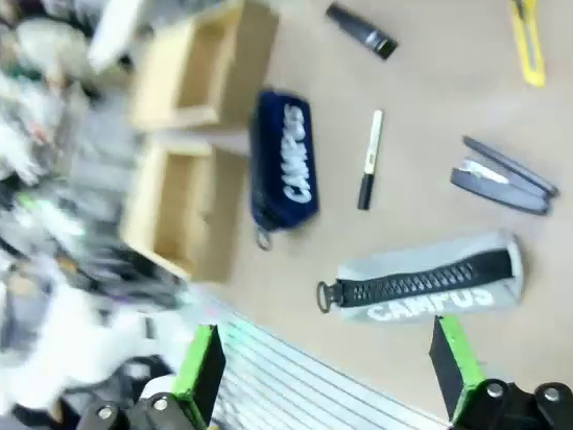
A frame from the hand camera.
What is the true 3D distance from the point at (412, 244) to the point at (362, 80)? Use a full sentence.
The estimated distance from the point at (362, 80) to the point at (412, 244) is 25 centimetres.
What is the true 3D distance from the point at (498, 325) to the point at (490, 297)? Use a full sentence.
The estimated distance from the point at (490, 297) to the point at (498, 325) is 4 centimetres.
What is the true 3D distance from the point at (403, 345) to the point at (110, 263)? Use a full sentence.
The estimated distance from the point at (110, 263) to the point at (403, 345) is 263 centimetres.
